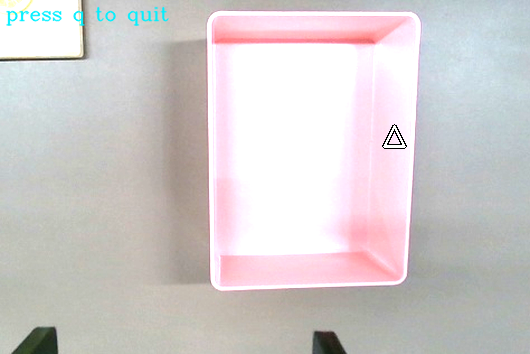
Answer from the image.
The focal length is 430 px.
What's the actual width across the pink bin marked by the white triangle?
252 millimetres
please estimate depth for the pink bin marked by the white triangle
543 millimetres
